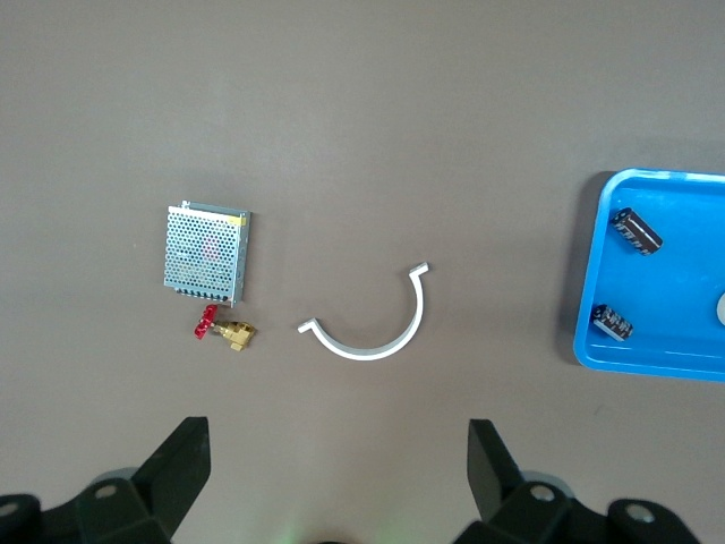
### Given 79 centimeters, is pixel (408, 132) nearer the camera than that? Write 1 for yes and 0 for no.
1

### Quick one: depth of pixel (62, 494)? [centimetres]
72.2 centimeters

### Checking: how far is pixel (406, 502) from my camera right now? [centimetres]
68.0 centimeters

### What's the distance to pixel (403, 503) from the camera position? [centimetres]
68.1 centimeters

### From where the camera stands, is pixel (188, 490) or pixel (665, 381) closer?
pixel (188, 490)

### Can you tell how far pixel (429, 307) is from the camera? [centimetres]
61.5 centimeters

